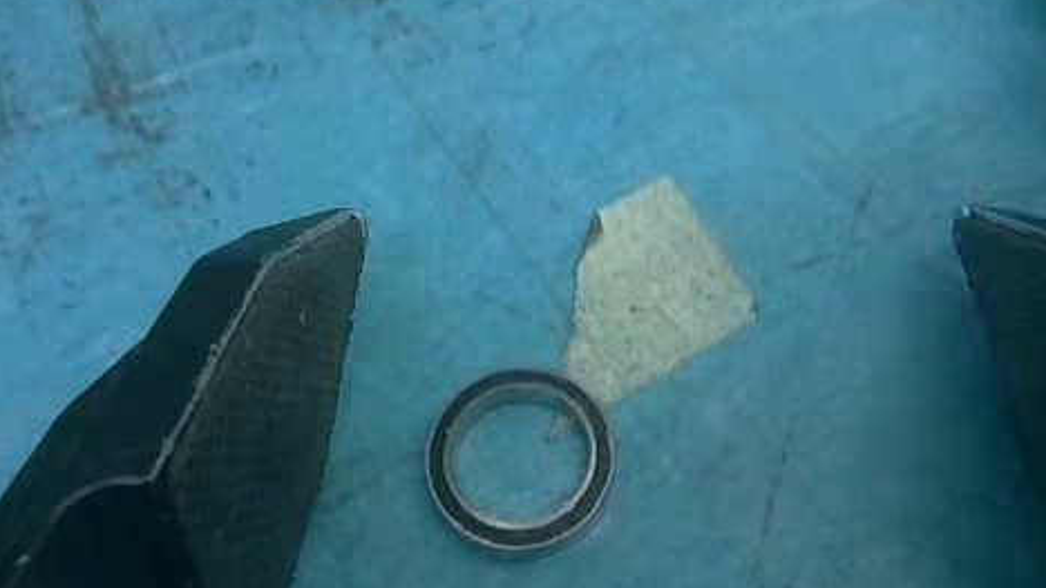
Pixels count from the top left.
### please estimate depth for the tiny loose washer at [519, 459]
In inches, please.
Somewhere near 4in.

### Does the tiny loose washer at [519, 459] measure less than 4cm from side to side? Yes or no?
yes

